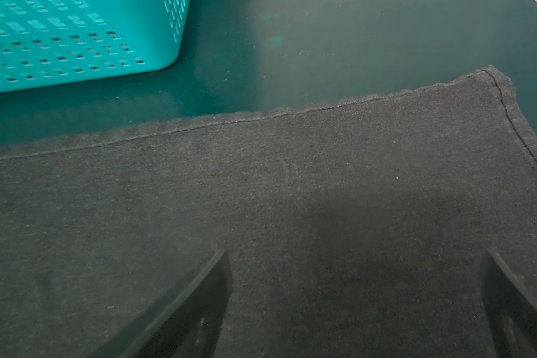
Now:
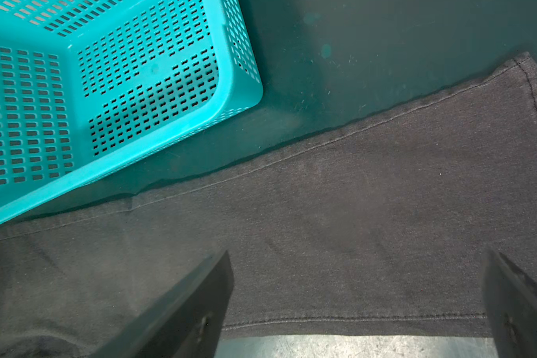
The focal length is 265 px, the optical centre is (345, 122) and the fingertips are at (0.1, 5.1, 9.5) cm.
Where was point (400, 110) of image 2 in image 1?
[351, 99]
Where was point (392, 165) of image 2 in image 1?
[330, 155]
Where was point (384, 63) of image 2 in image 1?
[337, 60]
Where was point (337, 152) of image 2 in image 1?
[251, 131]
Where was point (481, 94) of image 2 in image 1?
[448, 94]
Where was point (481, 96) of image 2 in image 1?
[448, 97]
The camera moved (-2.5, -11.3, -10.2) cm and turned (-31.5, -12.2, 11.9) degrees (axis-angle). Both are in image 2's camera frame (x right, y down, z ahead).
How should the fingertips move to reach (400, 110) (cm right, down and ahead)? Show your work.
Match in image 1: (351, 99)
Lens distortion: small
Without the rotation = (351, 99) rotated by (31.5, 12.2, -11.9) degrees = (394, -85)
Disparity in y = -85 - 110 = -195 px
Pixels from centre = -85 - 122 = -207 px
Depth = (focal length * move down - pixels from centre * move ahead) / disparity = (265 * (-11.3) - (-207) * (-10.2)) / (-195) = (-2994.5 - 2111.4) / (-195) = -5105.9 / (-195) = 26.2 cm
Right of the camera = (x - centre x) * depth / focal length = (400 - 345) * 26.2 / 265 = 5.4 cm
Down from the camera = (y - centre y) * depth / focal length = (110 - 122) * 26.2 / 265 = -1.2 cm
Offset = (right, down, depth) - fingertips = (5.4, -1.2, 26.2) - (0.1, 5.1, 9.5) = (5.3, -6.3, 16.7) cm
Between the fingers? no
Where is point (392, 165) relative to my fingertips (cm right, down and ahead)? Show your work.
Match in image 1: (330, 155)
Lens distortion: small
Without the rotation = (330, 155) rotated by (31.5, 12.2, -11.9) degrees = (380, -2)
Disparity in y = -2 - 165 = -167 px
Pixels from centre = -2 - 122 = -124 px
Depth = (focal length * move down - pixels from centre * move ahead) / disparity = (265 * (-11.3) - (-124) * (-10.2)) / (-167) = (-2994.5 - 1264.8) / (-167) = -4259.3 / (-167) = 25.5 cm
Right of the camera ≈ 4.6 cm
Down from the camera ≈ 3.9 cm
Offset = (right, down, depth) - fingertips = (4.6, 3.9, 25.5) - (0.1, 5.1, 9.5) = (4.5, -1.2, 16.0) cm
Between the fingers? no
